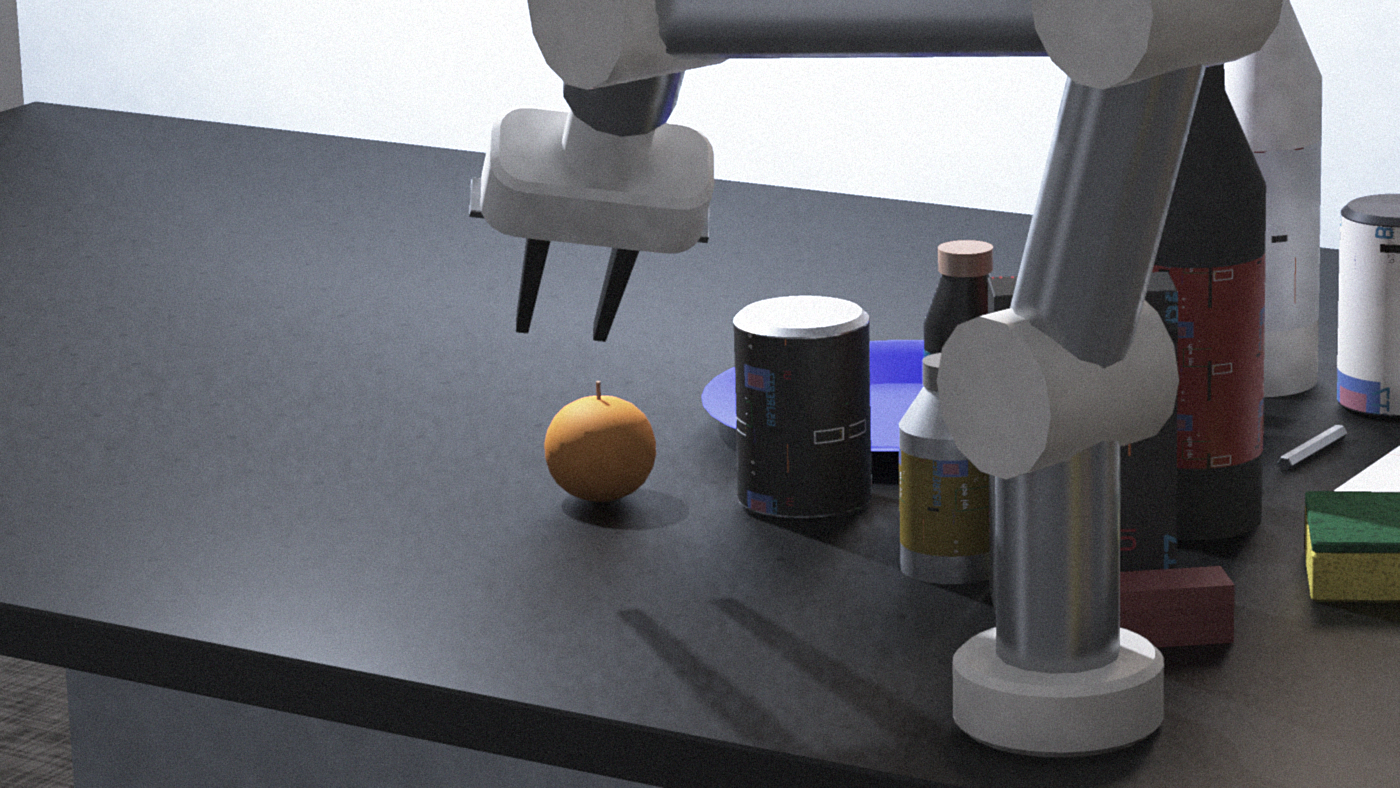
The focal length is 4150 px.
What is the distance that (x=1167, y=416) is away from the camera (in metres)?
1.917

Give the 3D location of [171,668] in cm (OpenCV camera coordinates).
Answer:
(-26.9, 14.0, 211.4)

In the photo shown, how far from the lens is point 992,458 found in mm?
1896

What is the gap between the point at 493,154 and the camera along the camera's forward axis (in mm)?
2079

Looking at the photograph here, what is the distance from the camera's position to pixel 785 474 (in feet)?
7.379

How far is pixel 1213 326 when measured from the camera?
2.180 metres

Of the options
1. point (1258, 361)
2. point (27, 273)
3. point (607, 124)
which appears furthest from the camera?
point (27, 273)

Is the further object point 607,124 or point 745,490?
point 745,490

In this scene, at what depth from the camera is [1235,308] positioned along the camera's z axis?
2.182m

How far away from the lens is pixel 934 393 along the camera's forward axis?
214.3cm

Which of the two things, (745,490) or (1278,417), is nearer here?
(745,490)

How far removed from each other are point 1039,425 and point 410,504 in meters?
0.544

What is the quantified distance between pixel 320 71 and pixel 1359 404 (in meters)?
1.070

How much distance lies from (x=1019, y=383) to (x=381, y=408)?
2.311ft

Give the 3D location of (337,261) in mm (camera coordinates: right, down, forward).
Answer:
(-248, -91, 2835)

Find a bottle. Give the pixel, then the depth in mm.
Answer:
[939, 496], 2142 mm

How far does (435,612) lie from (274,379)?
46.0 centimetres

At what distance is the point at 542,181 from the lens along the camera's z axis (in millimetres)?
2071
